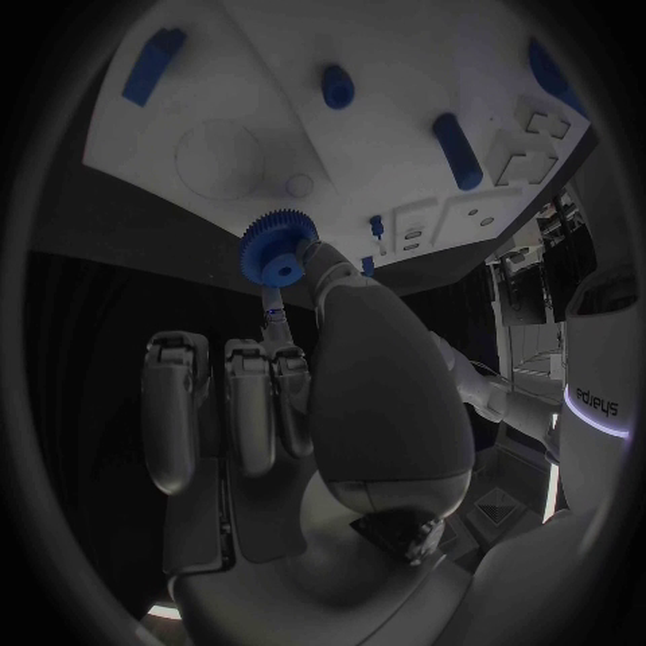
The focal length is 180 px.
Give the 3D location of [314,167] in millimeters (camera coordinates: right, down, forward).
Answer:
(-3, -93, 117)

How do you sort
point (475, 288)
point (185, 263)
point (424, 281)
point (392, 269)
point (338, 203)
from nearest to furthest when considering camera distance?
point (338, 203) < point (185, 263) < point (392, 269) < point (424, 281) < point (475, 288)

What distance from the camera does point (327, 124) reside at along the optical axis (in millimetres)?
76

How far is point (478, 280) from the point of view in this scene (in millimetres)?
1096

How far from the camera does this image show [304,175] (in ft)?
0.403

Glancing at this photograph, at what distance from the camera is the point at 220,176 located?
4.09 inches

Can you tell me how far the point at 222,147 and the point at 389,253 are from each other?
10.79 inches

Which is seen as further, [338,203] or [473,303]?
[473,303]

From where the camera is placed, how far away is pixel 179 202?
11.0 cm

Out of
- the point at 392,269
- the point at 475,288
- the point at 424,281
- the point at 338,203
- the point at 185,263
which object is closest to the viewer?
the point at 338,203

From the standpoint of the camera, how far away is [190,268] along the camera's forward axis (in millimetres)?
215

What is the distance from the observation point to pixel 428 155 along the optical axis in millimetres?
93

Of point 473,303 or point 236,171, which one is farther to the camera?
point 473,303

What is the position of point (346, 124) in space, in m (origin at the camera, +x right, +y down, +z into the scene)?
(0.015, -0.087, 0.076)

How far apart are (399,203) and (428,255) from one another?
0.199 metres

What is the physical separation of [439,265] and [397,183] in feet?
1.116

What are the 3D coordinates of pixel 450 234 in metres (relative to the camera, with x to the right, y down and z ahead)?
(0.201, -0.107, 0.222)

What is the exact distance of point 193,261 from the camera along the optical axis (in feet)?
0.664

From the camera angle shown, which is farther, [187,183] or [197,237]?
[197,237]

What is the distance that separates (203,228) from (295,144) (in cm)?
11.7

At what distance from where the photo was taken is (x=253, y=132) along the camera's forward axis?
0.267 feet

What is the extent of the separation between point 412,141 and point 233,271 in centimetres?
26.2

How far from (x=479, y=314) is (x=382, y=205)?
1.479 metres
